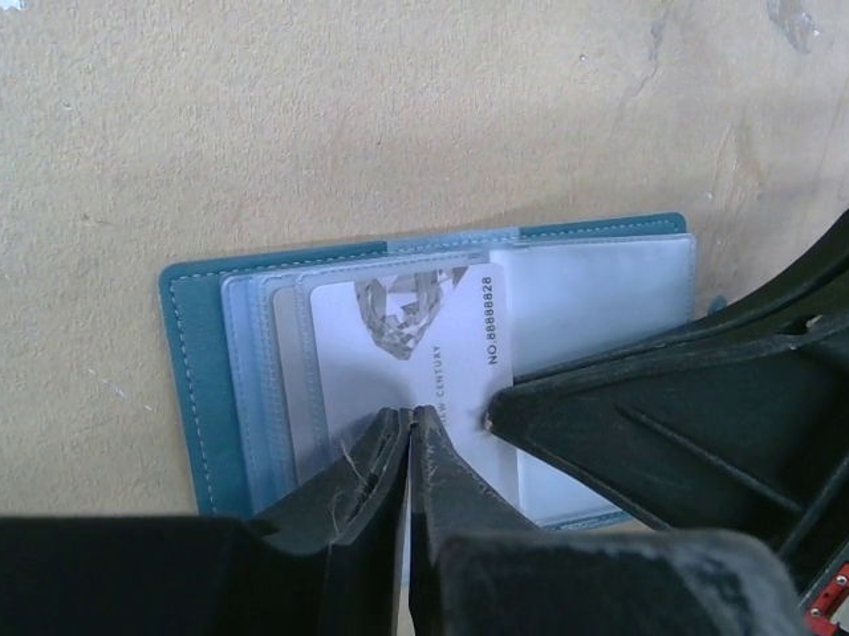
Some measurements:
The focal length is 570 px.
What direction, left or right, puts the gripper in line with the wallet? left
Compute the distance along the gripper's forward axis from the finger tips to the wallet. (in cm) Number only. 1.4
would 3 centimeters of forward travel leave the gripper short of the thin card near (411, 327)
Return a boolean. False
